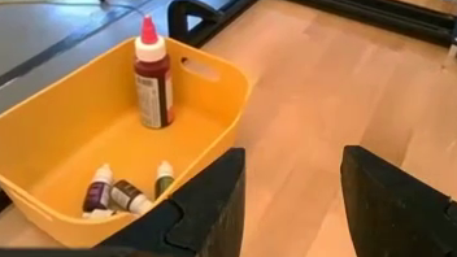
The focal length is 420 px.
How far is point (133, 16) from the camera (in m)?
2.351
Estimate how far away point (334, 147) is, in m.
0.437
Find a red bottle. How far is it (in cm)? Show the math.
Pixel: (149, 88)
Endpoints: (134, 73), (170, 70)
Size in pixels = sqrt((170 - 134)^2 + (73 - 70)^2) = 36 px
Actual size: about 3.4 cm
Distance = focal length * actual size / size in pixels = 420 * 3.4 / 36 = 39.7 cm
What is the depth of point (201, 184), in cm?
7.9
